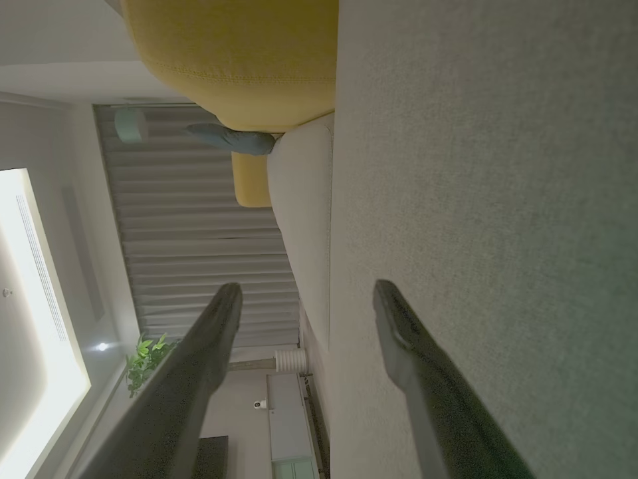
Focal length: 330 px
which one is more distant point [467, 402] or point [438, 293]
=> point [438, 293]
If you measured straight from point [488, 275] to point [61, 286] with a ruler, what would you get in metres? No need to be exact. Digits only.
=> 3.82
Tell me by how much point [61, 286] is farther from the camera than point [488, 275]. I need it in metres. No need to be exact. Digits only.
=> 2.81
